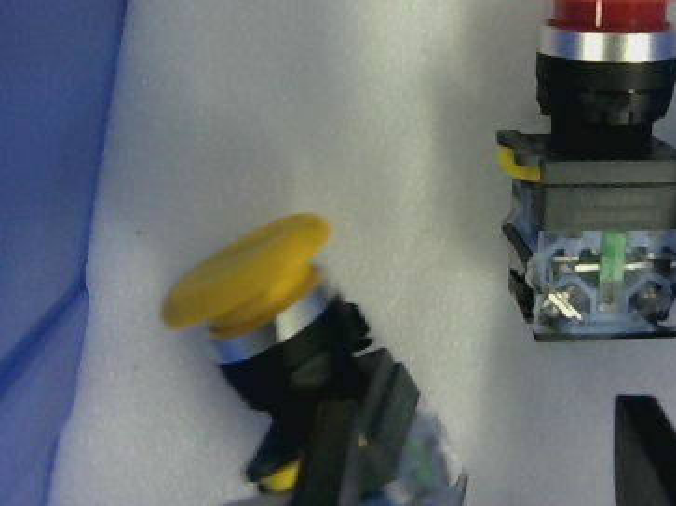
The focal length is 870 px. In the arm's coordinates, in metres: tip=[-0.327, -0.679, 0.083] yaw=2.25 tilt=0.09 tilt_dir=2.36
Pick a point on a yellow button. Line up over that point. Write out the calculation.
Yellow button: pixel (269, 300)
Going straight down, the gripper lands at: (445, 333)
Offset right in the picture ~ -0.043 m
Offset up in the picture ~ 0.019 m
Picture right, in the arm's axes = (cos(yaw), sin(yaw)) = (cos(2.25), sin(2.25)) = (-0.628, 0.778)
Picture up, in the arm's axes = (-sin(yaw), cos(yaw)) = (-0.778, -0.628)
Move = offset right * picture right + offset up * picture up = -0.043 * (-0.628, 0.778) + 0.019 * (-0.778, -0.628) = (0.012, -0.045) m
Goal = tip + move = (-0.327, -0.679) + (0.012, -0.045) = (-0.315, -0.724) m
Length of the move = sqrt(0.012**2 + (-0.045)**2) = 0.047 m
Already lined up (within 0.02 m)? 0.047 >= 0.02, so no
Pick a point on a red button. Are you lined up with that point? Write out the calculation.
Red button: pixel (604, 153)
Going straight down, the gripper lands at: (445, 333)
Offset right in the picture ~ 0.033 m
Offset up in the picture ~ 0.049 m
Picture right, in the arm's axes = (cos(yaw), sin(yaw)) = (cos(2.25), sin(2.25)) = (-0.628, 0.778)
Picture up, in the arm's axes = (-sin(yaw), cos(yaw)) = (-0.778, -0.628)
Move = offset right * picture right + offset up * picture up = 0.033 * (-0.628, 0.778) + 0.049 * (-0.778, -0.628) = (-0.059, -0.005) m
Goal = tip + move = (-0.327, -0.679) + (-0.059, -0.005) = (-0.386, -0.684) m
Length of the move = sqrt((-0.059)**2 + (-0.005)**2) = 0.059 m
Lined up (within 0.02 m)? 0.059 >= 0.02, so no
